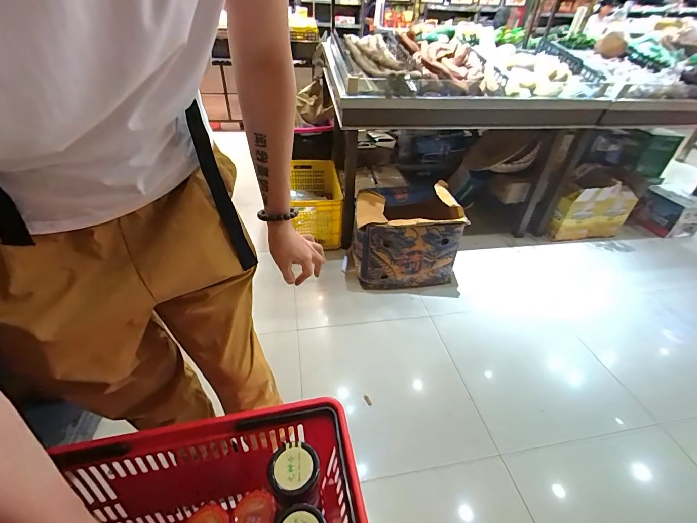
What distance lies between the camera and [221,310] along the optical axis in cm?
55.6

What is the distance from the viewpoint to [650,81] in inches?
60.76

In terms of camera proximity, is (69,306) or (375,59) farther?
(375,59)

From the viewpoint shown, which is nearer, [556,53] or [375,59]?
[375,59]

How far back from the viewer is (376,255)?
1.53 metres

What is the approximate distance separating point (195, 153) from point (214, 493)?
0.58 meters

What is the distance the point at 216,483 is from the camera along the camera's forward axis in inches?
23.16

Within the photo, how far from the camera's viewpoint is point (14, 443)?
0.960 ft

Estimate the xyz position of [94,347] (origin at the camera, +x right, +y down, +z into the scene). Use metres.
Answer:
(-0.351, 0.120, 0.450)

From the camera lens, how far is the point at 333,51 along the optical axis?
1661mm

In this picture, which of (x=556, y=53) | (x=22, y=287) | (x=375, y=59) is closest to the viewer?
(x=22, y=287)

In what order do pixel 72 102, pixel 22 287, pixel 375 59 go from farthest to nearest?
pixel 375 59
pixel 22 287
pixel 72 102

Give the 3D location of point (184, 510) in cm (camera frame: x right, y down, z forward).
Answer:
(-28.2, 42.7, 55.9)

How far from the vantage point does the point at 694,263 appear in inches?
71.97

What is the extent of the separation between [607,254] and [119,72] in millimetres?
2619

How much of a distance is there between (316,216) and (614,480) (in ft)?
5.68

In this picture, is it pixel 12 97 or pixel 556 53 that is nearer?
pixel 12 97

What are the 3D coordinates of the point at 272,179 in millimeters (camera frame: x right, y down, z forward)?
(-122, -132, 524)

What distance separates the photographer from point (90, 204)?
405mm

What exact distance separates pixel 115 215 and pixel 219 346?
26.5 centimetres

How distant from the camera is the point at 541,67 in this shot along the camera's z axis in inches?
63.42

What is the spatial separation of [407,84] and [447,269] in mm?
886

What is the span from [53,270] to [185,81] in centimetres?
29.4
